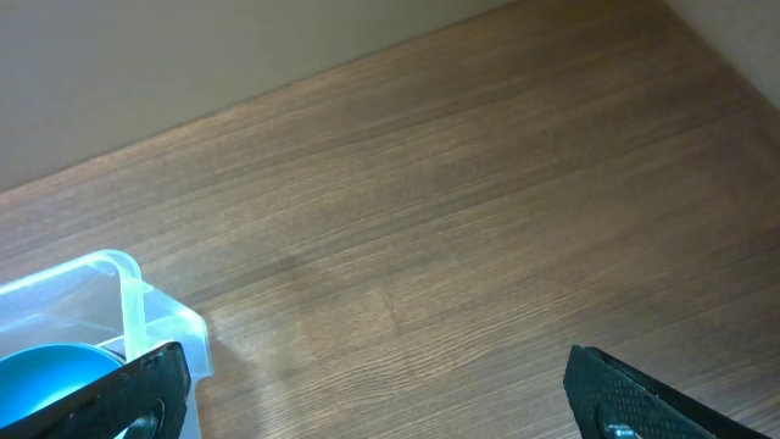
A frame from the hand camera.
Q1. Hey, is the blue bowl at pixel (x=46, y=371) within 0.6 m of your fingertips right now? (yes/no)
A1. Yes.

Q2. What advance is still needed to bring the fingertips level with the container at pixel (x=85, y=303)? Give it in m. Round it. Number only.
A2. 0.19

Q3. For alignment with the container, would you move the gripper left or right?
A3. left

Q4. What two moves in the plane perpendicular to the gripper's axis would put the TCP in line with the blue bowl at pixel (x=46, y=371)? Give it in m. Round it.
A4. left 0.29; down 0.18

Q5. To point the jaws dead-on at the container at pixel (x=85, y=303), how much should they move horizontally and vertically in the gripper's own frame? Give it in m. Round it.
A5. left 0.24; down 0.12

